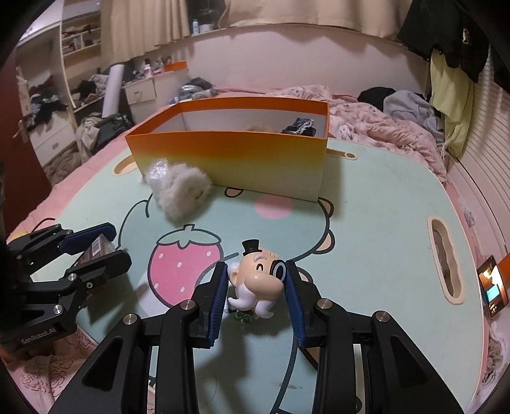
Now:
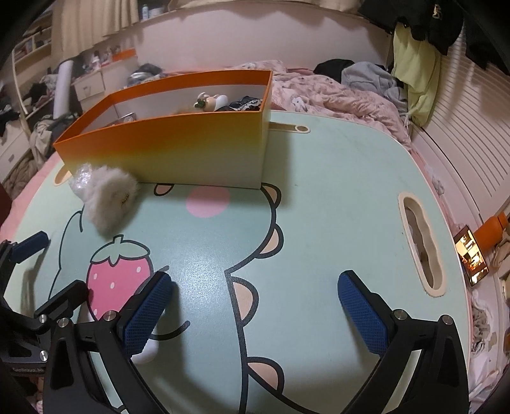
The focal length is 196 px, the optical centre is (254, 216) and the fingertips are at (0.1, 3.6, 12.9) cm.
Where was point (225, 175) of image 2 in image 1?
[291, 188]
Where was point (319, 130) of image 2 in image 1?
[364, 158]
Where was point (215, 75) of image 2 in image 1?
[278, 101]
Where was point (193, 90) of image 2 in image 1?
[256, 111]
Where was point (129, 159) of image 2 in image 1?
[201, 162]
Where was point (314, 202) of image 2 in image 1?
[360, 217]
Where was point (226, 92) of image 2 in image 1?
[289, 117]
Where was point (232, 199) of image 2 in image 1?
[295, 208]
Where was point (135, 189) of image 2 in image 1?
[209, 188]
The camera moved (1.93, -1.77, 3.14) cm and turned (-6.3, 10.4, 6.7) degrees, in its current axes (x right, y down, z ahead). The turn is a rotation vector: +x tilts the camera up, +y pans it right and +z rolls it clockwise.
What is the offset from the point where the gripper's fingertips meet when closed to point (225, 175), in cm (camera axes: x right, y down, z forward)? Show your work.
Same point in image 1: (291, 188)
Lens distortion: small
Corrected for the turn = (291, 188) rotated by (6.3, -10.4, -6.7) degrees = (251, 164)
Shift in x = 251 − 225 = 26 px
Pixels from centre = 251 − 254 = -3 px
Depth = (focal length × move right − pixels from centre × move ahead) ÷ shift = (196 × 1.93 − (-3) × 3.14) ÷ 26 = (378.28 − (-9.42)) ÷ 26 = 387.7 ÷ 26 = 14.9 cm
Right of the camera = (x − centre x) × depth ÷ focal length = (225 − 254) × 14.9 ÷ 196 = -2.2 cm
Down from the camera = (y − centre y) × depth ÷ focal length = (175 − 216) × 14.9 ÷ 196 = -3.1 cm
Offset = (right, down, depth) − fingertips = (-2.2, -3.1, 14.9) − (0.1, 3.6, 12.9) = (-2.3, -6.7, 2.0) cm
Between the fingers? no
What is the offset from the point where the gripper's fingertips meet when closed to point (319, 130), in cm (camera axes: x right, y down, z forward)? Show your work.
Same point in image 1: (364, 158)
Lens distortion: too large to triangulate
Estimated depth ≈ 22.1 cm
Right of the camera ≈ 8.1 cm
Down from the camera ≈ -10.8 cm
Offset = (right, down, depth) − fingertips = (8.1, -10.8, 22.1) − (0.1, 3.6, 12.9) = (8.0, -14.4, 9.2) cm
Between the fingers? no
